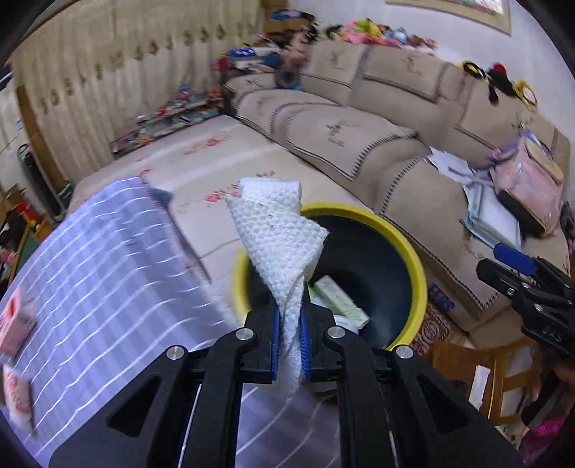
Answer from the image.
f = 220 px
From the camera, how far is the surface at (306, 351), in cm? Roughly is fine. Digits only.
7

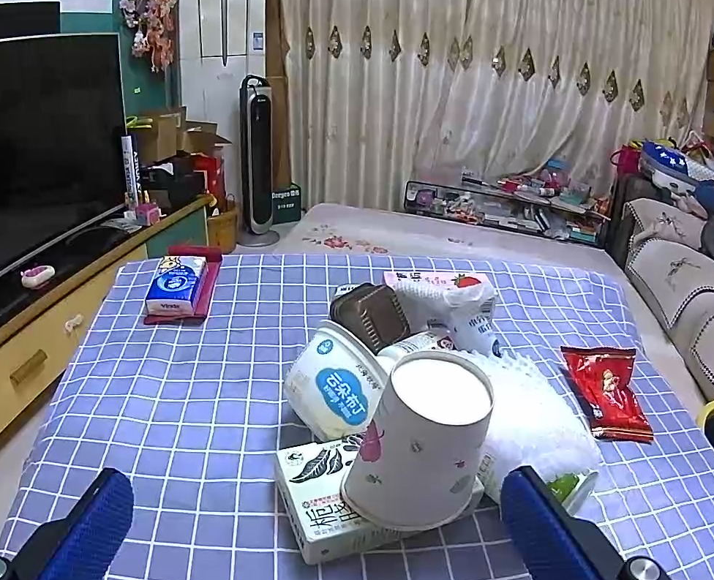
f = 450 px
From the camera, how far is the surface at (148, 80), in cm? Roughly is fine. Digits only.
212

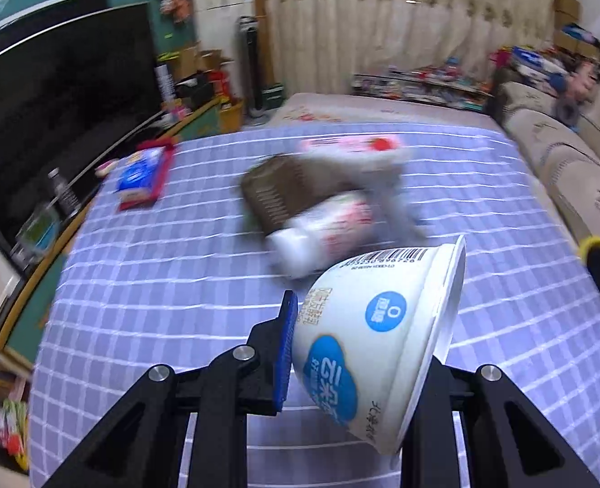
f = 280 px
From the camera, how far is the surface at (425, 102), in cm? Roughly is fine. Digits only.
197

